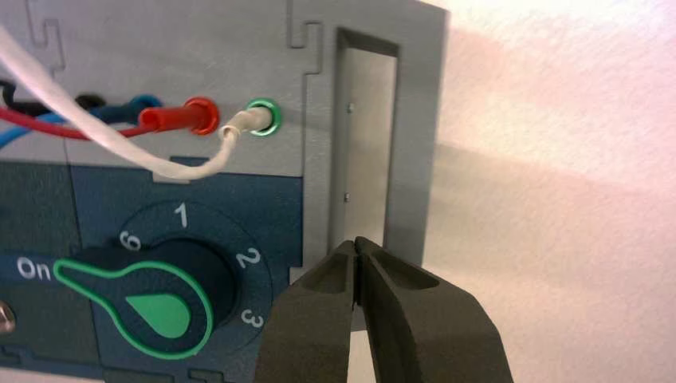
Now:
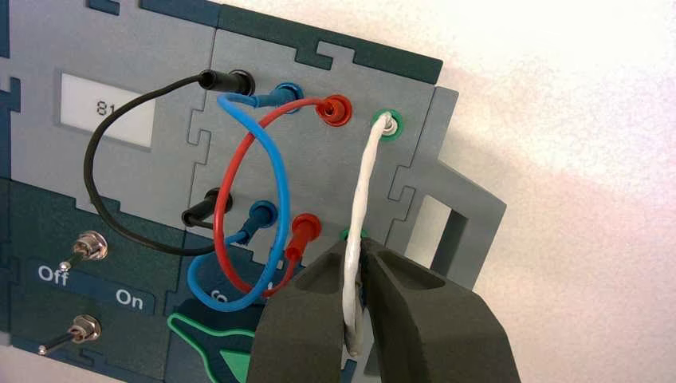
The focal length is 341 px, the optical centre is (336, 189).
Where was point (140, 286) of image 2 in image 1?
[41, 248]
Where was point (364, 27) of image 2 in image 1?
out of view
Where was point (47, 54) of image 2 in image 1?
out of view
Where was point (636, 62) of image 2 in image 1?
out of view
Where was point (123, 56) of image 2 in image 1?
out of view
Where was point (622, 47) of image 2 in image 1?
out of view
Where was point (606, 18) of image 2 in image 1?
out of view
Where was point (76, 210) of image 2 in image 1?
out of view
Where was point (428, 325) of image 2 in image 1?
on the gripper
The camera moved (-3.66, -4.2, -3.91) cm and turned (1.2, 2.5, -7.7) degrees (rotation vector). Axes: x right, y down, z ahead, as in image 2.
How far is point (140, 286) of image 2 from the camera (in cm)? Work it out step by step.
In image 1: (41, 248)
Lens distortion: small
Without the rotation = (41, 248) rotated by (-1.2, -2.5, 7.7) degrees = (7, 215)
Shift in x = 7 - 140 = -133 px
Pixels from centre = 7 - 336 = -329 px
Depth = (focal length * move right - pixels from centre * move ahead) / shift = (341 * (-3.66) - (-329) * (-3.91)) / (-133) = (-1248.06 - 1286.39) / (-133) = -2534.45 / (-133) = 19.1 cm
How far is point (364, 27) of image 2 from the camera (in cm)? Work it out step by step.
In image 1: out of view, so can't triangulate
Depth ≈ 21.8 cm
